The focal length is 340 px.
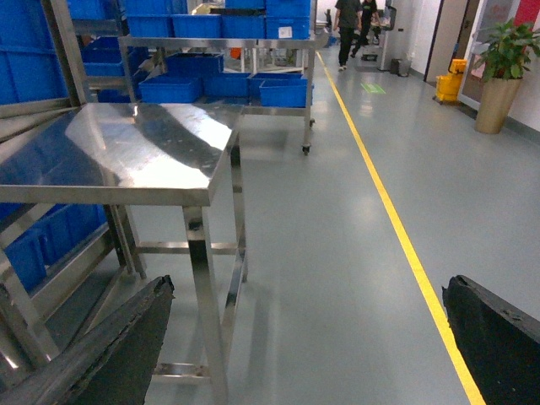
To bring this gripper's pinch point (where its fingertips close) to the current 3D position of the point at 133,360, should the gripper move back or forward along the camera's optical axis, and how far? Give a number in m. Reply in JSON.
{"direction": "back", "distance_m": 0.025}

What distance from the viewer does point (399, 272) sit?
1.63 metres

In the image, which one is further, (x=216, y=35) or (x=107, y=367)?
(x=216, y=35)

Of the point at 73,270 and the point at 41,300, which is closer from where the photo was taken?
the point at 41,300

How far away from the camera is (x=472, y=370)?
3.57 inches

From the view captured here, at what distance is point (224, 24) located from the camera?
2608 millimetres

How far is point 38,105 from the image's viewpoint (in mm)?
1018

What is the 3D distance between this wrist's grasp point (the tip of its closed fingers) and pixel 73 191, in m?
0.66

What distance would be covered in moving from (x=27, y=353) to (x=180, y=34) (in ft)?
7.92

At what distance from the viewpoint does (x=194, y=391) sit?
110.2 centimetres

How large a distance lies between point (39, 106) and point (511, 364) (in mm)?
1265

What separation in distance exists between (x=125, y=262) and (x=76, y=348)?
5.250 feet

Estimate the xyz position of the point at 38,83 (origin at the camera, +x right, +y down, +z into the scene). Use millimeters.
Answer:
(-744, -396, 1058)

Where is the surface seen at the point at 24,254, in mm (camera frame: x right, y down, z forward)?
(-769, 136, 1031)

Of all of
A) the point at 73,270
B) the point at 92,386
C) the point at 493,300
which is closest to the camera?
the point at 92,386

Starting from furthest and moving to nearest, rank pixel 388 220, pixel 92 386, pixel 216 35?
pixel 216 35 > pixel 388 220 > pixel 92 386

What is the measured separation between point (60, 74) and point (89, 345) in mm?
1370

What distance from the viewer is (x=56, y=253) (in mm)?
1231

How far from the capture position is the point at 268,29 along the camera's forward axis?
2624 millimetres

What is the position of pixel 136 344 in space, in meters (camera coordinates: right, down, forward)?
(-0.032, 0.031, 0.077)

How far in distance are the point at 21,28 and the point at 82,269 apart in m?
0.81

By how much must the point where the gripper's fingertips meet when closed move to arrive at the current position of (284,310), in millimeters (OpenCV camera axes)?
(29, 396, 1312)

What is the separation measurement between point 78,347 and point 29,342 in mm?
1076

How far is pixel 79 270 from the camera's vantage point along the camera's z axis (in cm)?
126.0

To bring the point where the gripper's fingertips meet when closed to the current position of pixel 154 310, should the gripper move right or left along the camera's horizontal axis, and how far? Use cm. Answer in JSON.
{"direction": "left", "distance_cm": 3.9}

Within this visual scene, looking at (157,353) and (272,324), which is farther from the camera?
(272,324)

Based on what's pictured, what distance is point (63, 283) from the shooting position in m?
1.17
